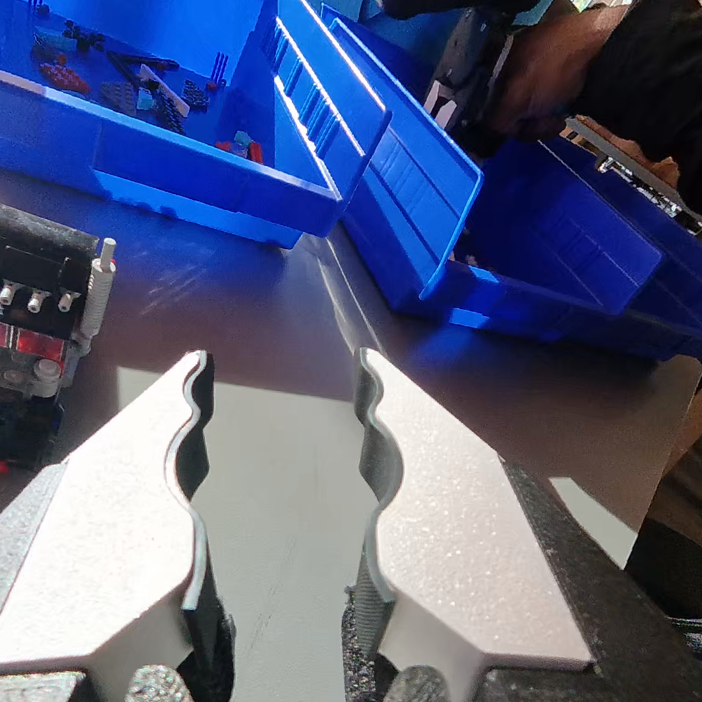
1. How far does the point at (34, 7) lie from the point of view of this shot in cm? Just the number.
42.1
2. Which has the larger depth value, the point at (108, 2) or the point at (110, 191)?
point at (108, 2)
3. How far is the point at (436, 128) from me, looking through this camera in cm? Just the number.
33.9
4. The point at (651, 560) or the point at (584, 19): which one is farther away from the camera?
point at (584, 19)
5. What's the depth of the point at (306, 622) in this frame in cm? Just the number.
17.1
